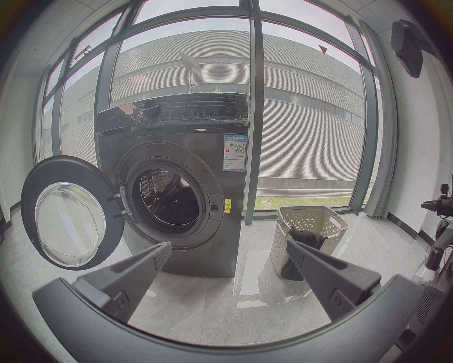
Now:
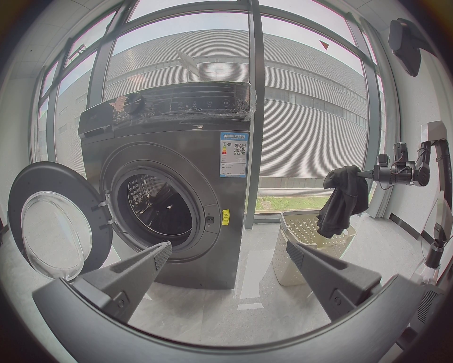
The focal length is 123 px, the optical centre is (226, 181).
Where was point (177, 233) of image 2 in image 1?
[183, 223]
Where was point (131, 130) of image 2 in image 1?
[149, 131]
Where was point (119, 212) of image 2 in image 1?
[132, 202]
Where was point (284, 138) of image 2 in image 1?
[282, 139]
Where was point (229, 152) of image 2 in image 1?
[231, 151]
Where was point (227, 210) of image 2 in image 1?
[229, 200]
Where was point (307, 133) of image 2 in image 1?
[304, 135]
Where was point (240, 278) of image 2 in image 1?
[240, 268]
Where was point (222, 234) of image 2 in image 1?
[224, 221]
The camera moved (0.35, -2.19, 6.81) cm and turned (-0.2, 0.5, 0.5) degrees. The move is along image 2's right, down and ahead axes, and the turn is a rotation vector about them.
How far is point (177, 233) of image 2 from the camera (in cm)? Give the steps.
In image 1: (183, 223)
Lens distortion: too large to triangulate
Depth ≈ 47.4 cm
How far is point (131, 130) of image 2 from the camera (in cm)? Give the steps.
In image 1: (149, 131)
Lens distortion: too large to triangulate
Depth ≈ 25.8 cm
